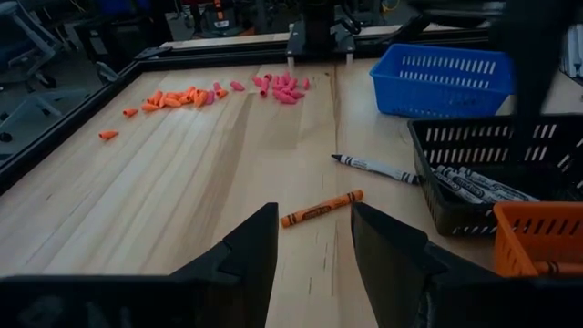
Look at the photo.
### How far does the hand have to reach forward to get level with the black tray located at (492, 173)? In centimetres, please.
17.2cm

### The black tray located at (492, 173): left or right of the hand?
right

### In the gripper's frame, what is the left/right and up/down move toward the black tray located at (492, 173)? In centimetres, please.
18.4cm right, then 4.9cm down

